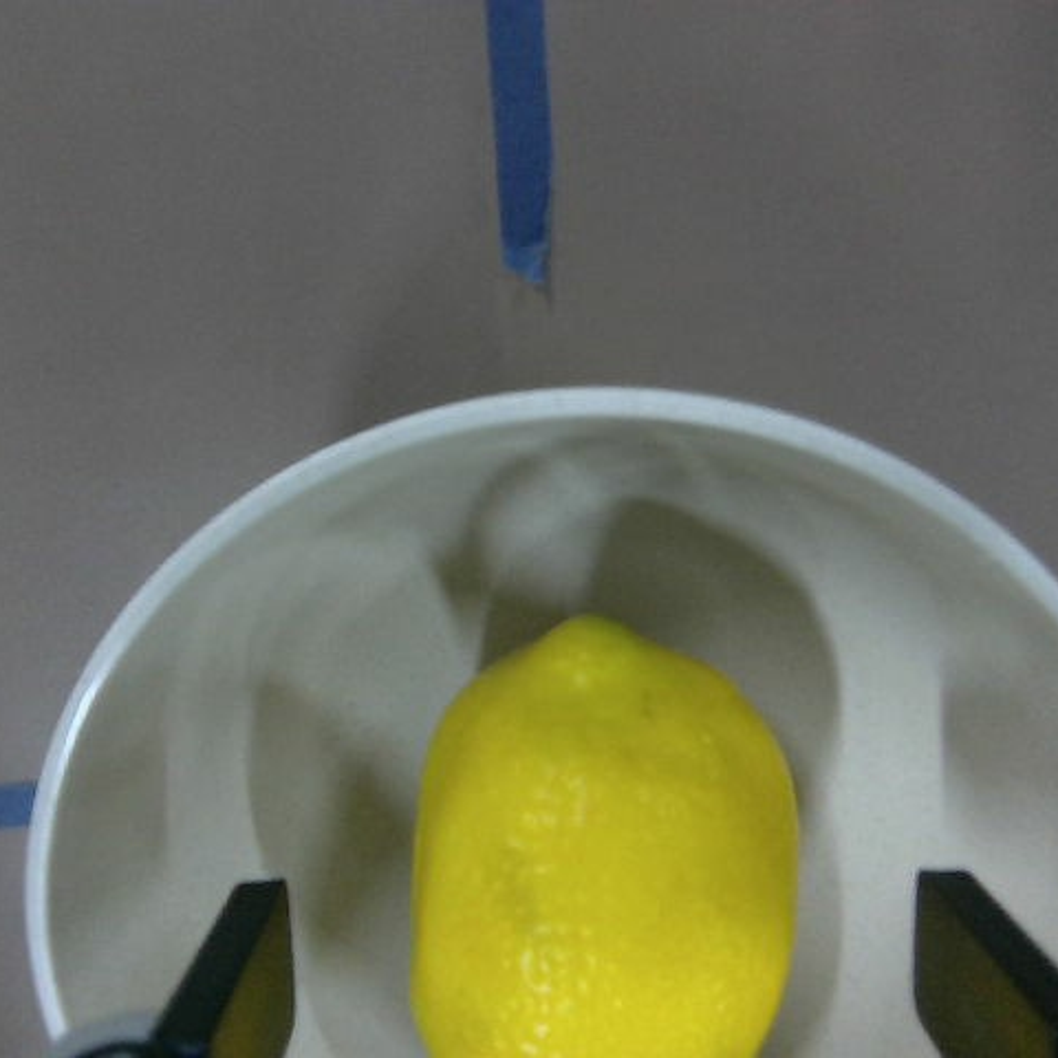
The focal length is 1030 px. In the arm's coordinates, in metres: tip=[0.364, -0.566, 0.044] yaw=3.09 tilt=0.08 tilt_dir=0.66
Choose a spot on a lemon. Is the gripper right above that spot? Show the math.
Lemon: pixel (607, 860)
Going straight down, the gripper lands at: (595, 898)
Error right in the picture ≈ 0.001 m
Error up in the picture ≈ 0.012 m
Picture right, in the arm's axes = (cos(yaw), sin(yaw)) = (cos(3.09), sin(3.09)) = (-0.999, 0.052)
Picture up, in the arm's axes = (-sin(yaw), cos(yaw)) = (-0.052, -0.999)
Move = error right * picture right + error up * picture up = 0.001 * (-0.999, 0.052) + 0.012 * (-0.052, -0.999) = (-0.002, -0.012) m
Goal = tip + move = (0.364, -0.566) + (-0.002, -0.012) = (0.362, -0.578) m
Length of the move = sqrt((-0.002)^2 + (-0.012)^2) = 0.012 m
Lined up (within 0.02 m)? 0.012 < 0.02, so yes
